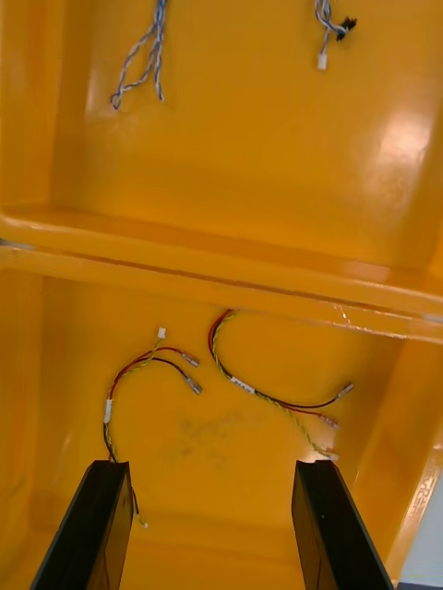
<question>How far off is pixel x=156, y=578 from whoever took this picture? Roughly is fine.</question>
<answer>329 millimeters.</answer>
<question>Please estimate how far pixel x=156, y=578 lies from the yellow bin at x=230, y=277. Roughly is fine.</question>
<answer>296 millimeters.</answer>
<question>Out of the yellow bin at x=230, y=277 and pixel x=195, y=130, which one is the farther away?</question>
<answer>Pixel x=195, y=130.</answer>
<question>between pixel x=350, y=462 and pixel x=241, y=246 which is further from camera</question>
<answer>Pixel x=350, y=462.</answer>
